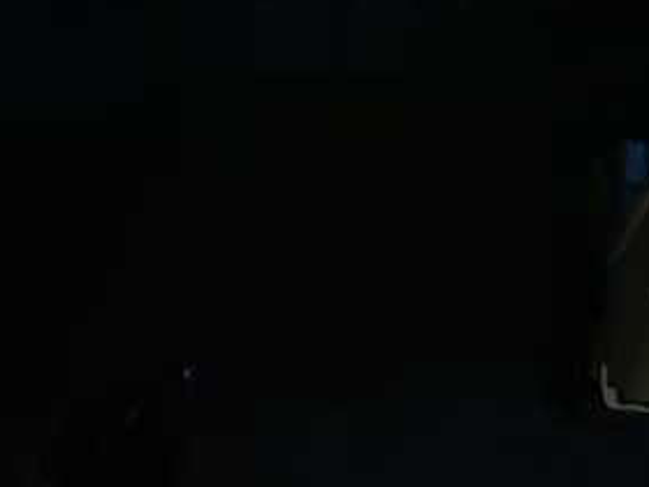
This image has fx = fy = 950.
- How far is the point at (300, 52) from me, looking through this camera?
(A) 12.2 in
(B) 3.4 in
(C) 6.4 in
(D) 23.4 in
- D
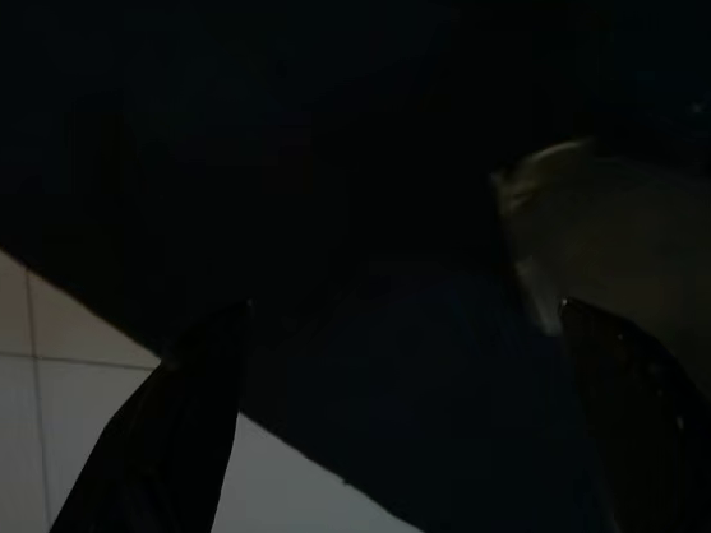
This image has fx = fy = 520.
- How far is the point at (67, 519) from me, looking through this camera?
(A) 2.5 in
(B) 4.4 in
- A
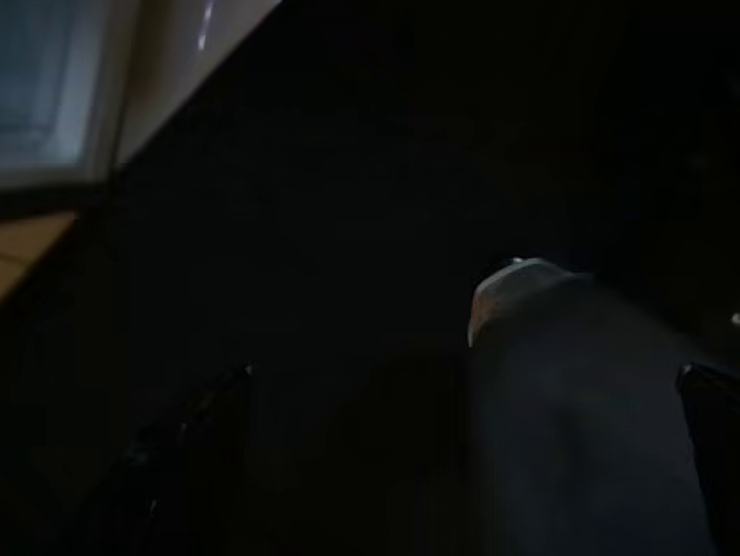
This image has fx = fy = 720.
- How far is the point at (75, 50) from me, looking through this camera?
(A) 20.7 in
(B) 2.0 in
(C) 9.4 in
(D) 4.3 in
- A
